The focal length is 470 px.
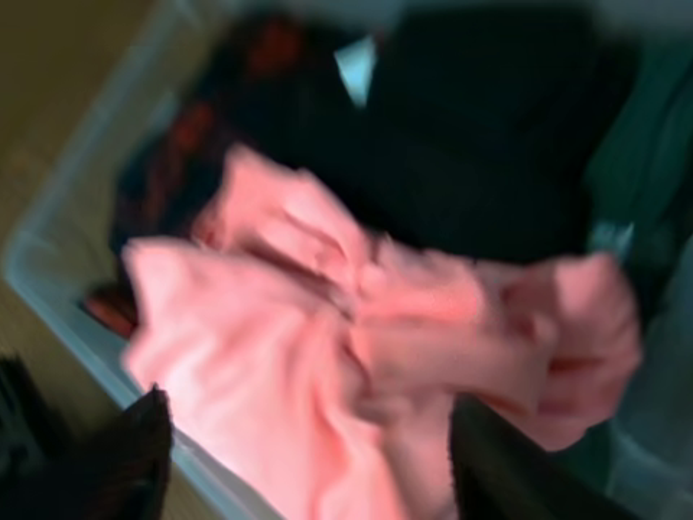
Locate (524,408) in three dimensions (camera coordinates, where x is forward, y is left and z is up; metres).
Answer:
(0.154, -0.057, -0.047)

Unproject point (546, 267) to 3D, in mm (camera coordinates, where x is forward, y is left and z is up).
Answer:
(171, -70, -3)

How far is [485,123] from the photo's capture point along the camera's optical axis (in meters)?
0.185

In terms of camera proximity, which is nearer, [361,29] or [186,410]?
[186,410]

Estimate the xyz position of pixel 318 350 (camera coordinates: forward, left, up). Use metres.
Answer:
(0.160, 0.010, -0.031)

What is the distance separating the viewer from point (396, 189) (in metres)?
0.197

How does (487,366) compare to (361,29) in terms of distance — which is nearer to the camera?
(487,366)

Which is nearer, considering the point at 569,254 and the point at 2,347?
the point at 569,254

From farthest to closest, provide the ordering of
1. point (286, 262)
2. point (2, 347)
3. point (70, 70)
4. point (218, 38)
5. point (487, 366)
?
point (70, 70), point (2, 347), point (218, 38), point (286, 262), point (487, 366)

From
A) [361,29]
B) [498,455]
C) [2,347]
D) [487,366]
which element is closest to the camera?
[498,455]

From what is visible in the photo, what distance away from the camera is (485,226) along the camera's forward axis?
0.585 feet

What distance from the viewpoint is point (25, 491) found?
5.8 cm

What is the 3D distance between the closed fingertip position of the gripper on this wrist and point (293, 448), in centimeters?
6.6

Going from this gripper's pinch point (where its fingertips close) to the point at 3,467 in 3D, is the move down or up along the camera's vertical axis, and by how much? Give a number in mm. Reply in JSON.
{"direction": "down", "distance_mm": 147}

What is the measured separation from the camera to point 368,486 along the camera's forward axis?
0.461 ft

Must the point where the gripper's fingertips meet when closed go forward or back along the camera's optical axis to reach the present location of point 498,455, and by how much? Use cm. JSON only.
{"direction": "back", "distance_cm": 2.1}

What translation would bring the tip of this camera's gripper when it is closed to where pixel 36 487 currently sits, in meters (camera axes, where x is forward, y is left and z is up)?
(-0.036, 0.033, 0.004)

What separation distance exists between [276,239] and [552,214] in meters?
0.103

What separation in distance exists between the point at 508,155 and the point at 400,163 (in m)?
0.042

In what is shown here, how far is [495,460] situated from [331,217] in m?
0.122

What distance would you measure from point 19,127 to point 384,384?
2.679 feet

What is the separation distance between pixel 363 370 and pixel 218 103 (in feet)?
0.714

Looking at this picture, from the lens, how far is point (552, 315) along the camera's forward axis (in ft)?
0.544

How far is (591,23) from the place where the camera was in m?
0.189

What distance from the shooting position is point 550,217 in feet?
0.570

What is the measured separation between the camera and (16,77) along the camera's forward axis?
2.229 ft

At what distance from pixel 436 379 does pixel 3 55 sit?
81.8cm
